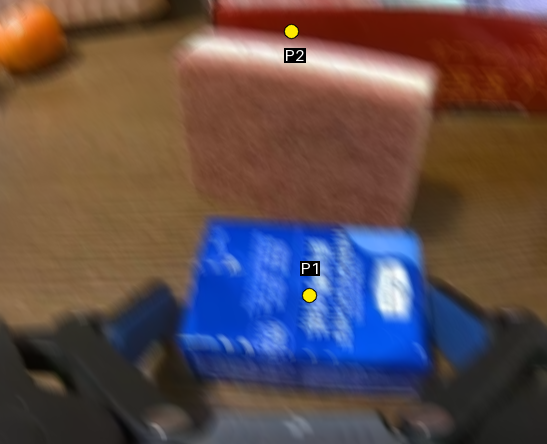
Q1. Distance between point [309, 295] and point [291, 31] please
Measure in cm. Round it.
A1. 14 centimetres

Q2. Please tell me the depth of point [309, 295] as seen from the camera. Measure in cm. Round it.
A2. 14 centimetres

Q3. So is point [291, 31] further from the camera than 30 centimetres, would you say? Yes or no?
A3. No

